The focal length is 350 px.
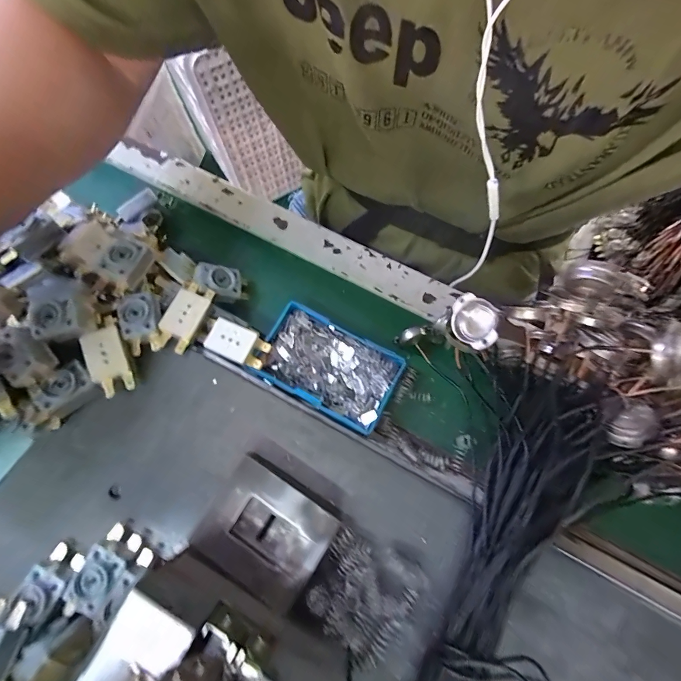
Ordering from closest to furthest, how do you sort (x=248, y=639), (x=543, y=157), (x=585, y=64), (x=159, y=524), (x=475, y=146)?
1. (x=585, y=64)
2. (x=248, y=639)
3. (x=543, y=157)
4. (x=475, y=146)
5. (x=159, y=524)

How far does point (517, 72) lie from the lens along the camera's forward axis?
0.18m

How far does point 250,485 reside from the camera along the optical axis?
0.24 m

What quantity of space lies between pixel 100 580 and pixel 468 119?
37.9cm

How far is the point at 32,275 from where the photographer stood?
280 millimetres

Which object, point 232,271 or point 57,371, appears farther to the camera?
point 232,271

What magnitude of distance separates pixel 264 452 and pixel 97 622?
0.476 feet

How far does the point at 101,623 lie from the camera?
229mm

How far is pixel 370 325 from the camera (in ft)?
1.09

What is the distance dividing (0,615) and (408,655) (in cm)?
26.2

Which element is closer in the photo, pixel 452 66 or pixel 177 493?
pixel 452 66

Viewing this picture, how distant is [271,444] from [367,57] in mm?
265

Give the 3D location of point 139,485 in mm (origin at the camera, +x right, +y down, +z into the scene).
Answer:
(-152, 110, 268)

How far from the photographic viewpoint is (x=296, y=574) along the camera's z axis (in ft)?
0.75

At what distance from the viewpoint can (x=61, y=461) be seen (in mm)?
268

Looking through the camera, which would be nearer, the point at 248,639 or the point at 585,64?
the point at 585,64

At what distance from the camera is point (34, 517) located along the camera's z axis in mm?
258

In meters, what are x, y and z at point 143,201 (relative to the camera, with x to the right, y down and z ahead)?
(-0.188, -0.133, 0.337)

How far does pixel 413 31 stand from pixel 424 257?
0.618 ft

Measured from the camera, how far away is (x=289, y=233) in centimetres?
35.3

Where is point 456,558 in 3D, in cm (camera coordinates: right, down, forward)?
(8.1, 15.2, 24.6)

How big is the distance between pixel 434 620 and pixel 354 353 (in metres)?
0.20

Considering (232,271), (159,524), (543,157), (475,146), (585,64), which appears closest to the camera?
(585,64)
